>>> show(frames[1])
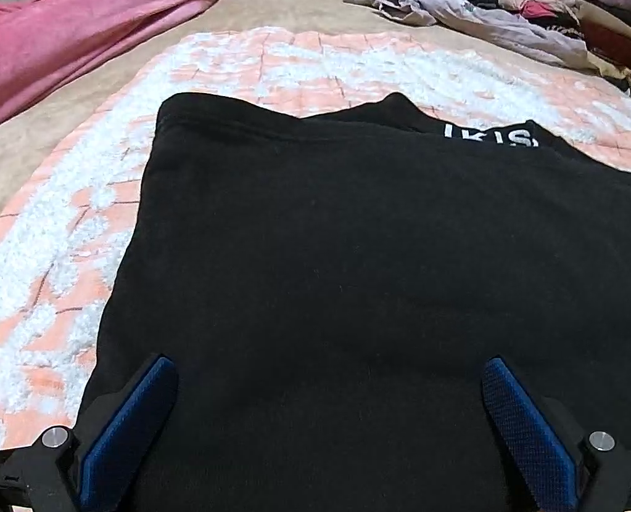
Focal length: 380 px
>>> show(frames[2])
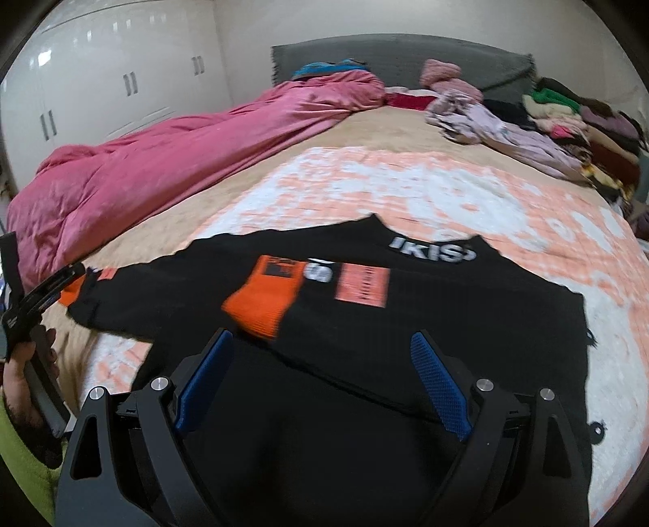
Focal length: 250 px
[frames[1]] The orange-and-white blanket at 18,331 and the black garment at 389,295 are 16.2 centimetres apart.
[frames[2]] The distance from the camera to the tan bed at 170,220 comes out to 41.9 centimetres.
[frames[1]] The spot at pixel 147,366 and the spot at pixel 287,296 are 5.1 centimetres apart.
